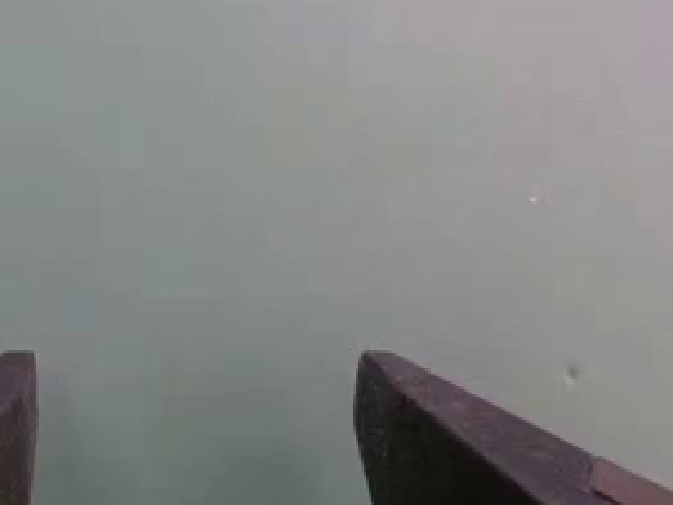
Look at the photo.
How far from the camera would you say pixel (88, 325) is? That's 12.1 centimetres.
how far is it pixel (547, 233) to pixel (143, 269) approx 6.5 centimetres
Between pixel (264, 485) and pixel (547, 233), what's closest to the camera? That's pixel (264, 485).
